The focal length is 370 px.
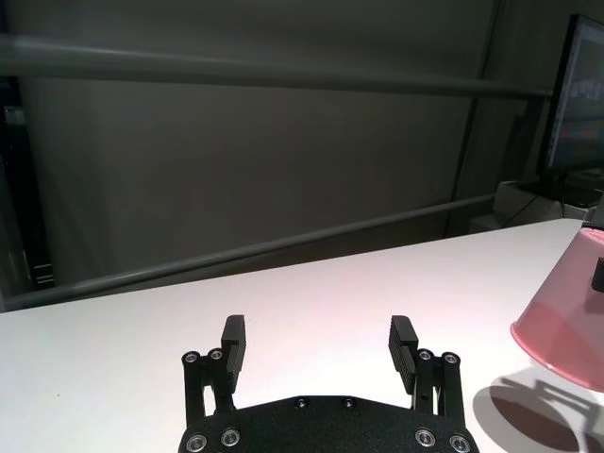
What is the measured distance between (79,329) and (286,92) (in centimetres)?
72.6

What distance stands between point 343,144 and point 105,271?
0.696m

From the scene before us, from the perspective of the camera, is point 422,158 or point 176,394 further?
point 422,158

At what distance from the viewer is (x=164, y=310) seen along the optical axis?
371 millimetres

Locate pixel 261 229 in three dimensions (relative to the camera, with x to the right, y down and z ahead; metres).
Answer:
(-0.101, 0.010, 1.011)

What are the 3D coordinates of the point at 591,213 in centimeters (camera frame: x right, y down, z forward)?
(81.0, -3.4, 101.4)

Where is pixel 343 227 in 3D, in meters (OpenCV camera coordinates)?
(0.113, 0.005, 0.930)

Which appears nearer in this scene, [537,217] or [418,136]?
[537,217]

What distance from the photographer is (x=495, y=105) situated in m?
1.437

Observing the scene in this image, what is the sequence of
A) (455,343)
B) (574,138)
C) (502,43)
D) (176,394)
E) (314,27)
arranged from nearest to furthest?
(176,394), (455,343), (314,27), (574,138), (502,43)

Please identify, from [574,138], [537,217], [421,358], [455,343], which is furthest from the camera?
[537,217]

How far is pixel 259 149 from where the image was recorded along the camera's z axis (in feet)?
3.000

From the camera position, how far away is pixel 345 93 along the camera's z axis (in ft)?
3.303

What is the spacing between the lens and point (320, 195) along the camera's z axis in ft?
3.563

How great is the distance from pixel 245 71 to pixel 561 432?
23.58 inches

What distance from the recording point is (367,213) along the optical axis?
4.047 ft

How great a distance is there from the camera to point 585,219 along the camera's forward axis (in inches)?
39.84

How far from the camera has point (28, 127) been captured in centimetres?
67.1

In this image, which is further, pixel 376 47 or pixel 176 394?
pixel 376 47

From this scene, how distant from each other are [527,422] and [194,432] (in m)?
0.281

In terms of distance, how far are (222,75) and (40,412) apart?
1.654 ft

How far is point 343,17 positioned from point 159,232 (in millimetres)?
698

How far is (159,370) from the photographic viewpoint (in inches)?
11.73
